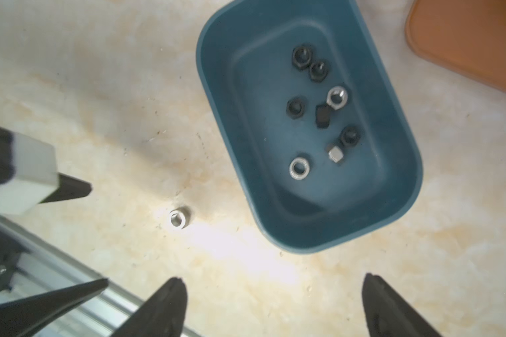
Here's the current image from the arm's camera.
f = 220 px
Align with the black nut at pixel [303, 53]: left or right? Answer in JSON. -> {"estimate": "right"}
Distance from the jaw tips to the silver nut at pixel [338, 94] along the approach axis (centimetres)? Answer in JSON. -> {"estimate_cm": 20.7}
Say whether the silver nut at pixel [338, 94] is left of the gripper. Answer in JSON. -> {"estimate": false}
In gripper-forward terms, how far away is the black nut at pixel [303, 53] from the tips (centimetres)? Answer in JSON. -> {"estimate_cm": 22.7}
